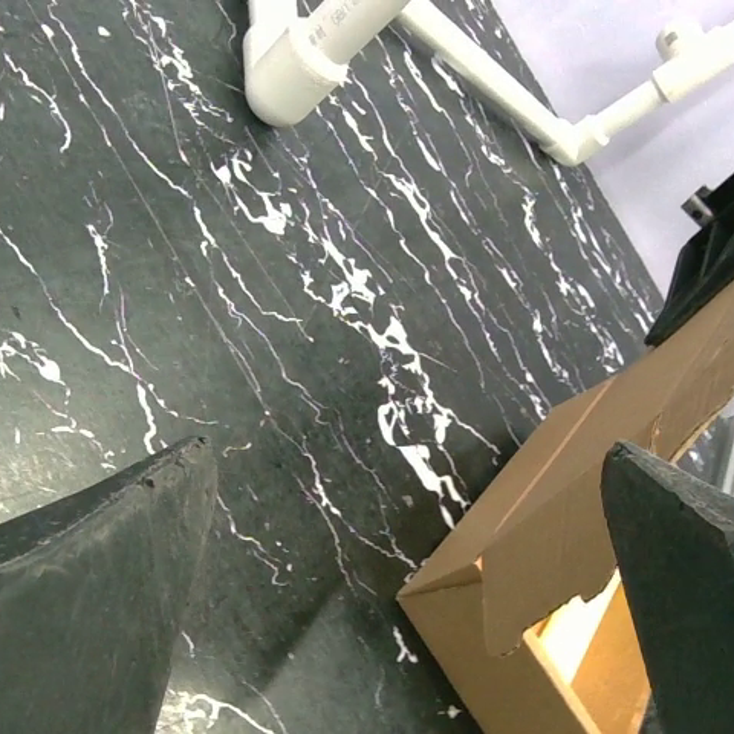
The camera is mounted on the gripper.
tcp to the box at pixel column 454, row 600 along the approach axis, how far
[millimeters]

11 millimetres

Is the box to your left, gripper-wise?
[A] Yes [B] No

B

